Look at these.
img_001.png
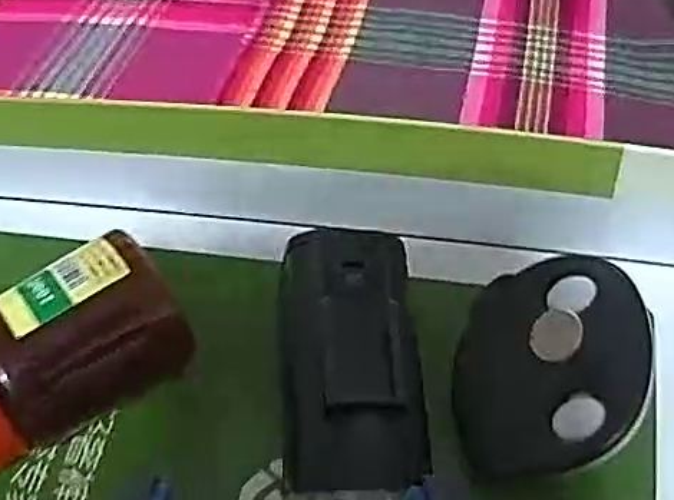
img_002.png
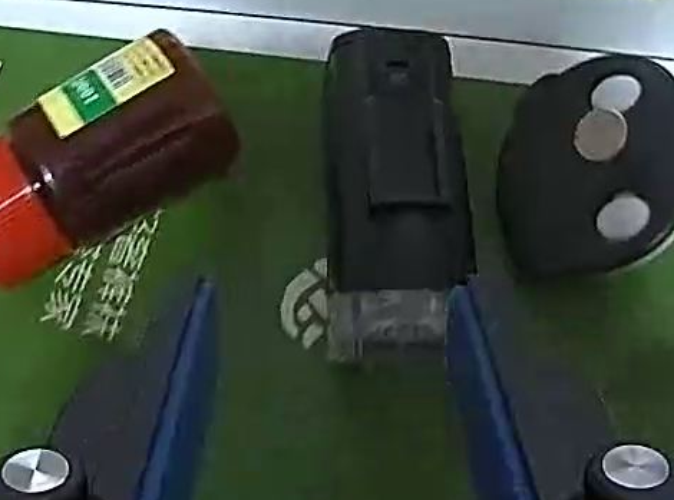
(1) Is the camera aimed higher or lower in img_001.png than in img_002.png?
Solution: Higher.
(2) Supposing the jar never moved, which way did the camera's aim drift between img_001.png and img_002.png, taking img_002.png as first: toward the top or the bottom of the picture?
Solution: The top.
